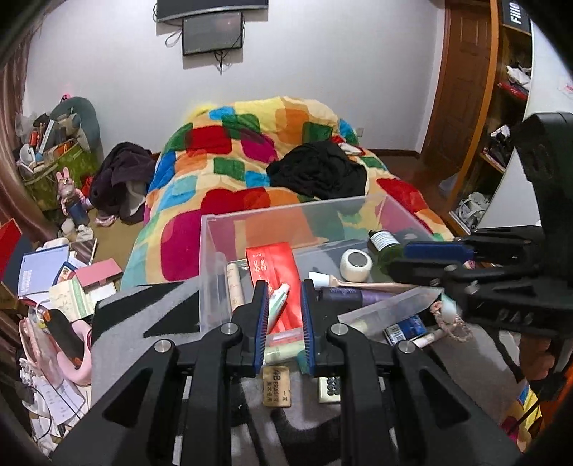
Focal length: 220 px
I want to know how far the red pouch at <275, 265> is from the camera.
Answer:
25.3 centimetres
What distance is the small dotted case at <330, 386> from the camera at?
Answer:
15.1 centimetres
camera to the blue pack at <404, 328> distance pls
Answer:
19.9 centimetres
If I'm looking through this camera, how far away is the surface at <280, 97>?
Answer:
76.3 centimetres
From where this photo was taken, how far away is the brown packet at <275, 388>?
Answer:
15.4 centimetres
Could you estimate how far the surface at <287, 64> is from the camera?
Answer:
126.4 centimetres
